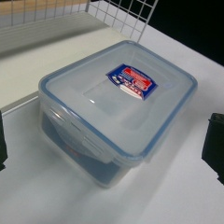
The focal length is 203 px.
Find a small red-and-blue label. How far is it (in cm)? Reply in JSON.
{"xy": [132, 81], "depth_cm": 23.3}
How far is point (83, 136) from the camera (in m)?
0.17
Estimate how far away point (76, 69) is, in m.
0.23
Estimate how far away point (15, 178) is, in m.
0.19
